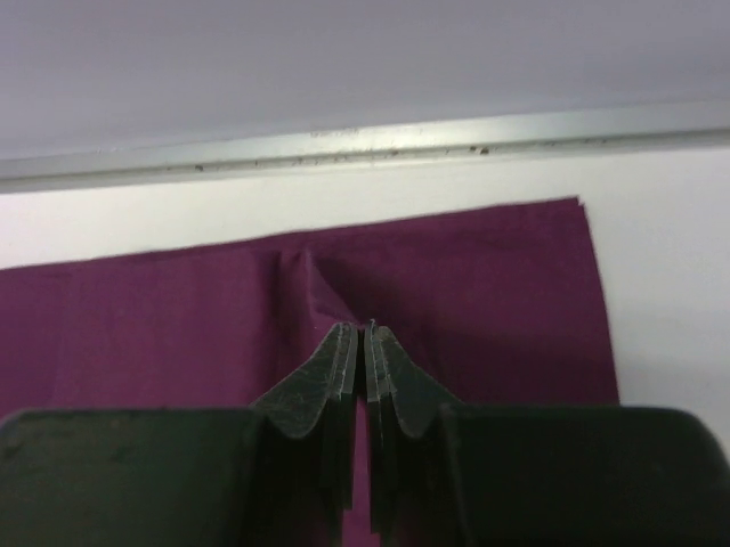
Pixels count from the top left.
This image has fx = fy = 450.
the point at (x=245, y=328) minus the point at (x=392, y=530) depth	8.3 inches.
more distant of the point at (x=719, y=411) / the point at (x=674, y=125)	The point at (x=674, y=125).
the point at (x=591, y=161) camera distance	11.2 inches.
lens-to-point at (x=568, y=399) distance	10.3 inches.
lens-to-point at (x=356, y=318) distance	11.9 inches.
